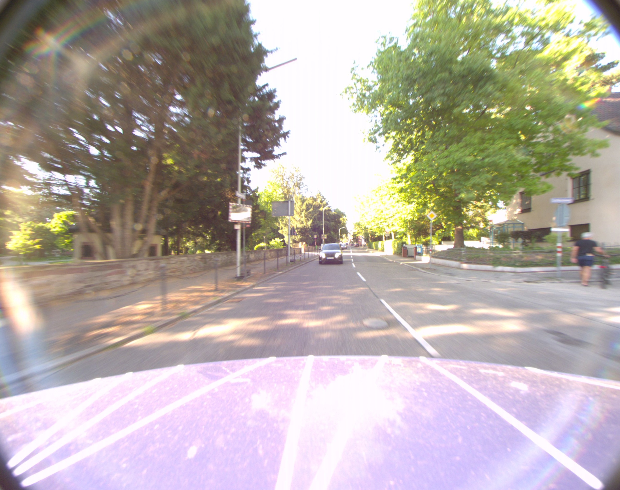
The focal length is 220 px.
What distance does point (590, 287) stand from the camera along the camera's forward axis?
7.37 meters

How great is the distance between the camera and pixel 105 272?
6.89 metres

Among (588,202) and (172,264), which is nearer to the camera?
(172,264)

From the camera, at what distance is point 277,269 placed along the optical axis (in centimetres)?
1352

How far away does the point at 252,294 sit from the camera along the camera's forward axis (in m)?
7.38

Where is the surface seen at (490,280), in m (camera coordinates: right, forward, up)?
(7.78, 9.47, -1.45)

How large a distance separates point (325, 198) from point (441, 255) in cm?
5182

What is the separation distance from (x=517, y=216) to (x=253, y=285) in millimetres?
22892

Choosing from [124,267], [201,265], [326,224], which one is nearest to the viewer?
[124,267]

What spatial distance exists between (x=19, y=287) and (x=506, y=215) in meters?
29.4

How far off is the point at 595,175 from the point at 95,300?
24.0 meters

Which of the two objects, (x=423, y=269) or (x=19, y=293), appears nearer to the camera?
(x=19, y=293)

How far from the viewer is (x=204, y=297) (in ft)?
21.6

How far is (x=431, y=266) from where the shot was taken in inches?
570

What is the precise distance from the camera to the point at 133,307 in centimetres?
566

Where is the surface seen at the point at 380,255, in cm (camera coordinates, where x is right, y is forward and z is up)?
(928, 2912, -106)

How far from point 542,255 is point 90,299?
17211 millimetres

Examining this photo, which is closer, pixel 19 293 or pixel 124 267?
pixel 19 293

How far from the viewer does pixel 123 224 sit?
8.19 meters

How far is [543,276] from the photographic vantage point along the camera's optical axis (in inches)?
367

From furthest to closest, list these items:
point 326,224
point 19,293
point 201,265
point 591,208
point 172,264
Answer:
1. point 326,224
2. point 591,208
3. point 201,265
4. point 172,264
5. point 19,293

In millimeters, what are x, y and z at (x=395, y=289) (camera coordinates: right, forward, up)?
(2903, 7509, -1464)

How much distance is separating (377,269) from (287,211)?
8.14 m
